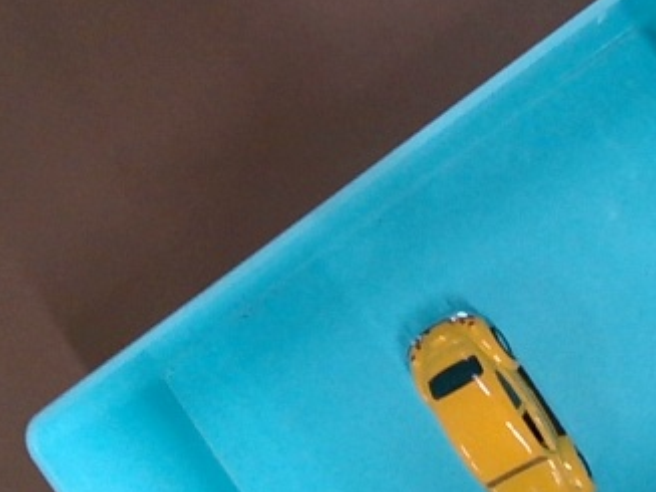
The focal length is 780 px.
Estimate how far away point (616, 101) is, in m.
0.34
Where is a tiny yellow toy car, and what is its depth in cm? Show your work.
Pixel: (502, 426)
Opposite edges: (458, 448), (538, 395)
Apparent size = √((538 - 458)² + (448 - 395)²) = 96 px
True size ≈ 4.4 cm
Distance from the camera = focal length × true size / apparent size = 780 × 4.4 / 96 = 35.8 cm
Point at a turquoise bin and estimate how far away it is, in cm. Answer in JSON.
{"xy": [648, 199], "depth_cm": 34.2}
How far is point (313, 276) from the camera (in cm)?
38.7
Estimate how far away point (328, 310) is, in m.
0.39
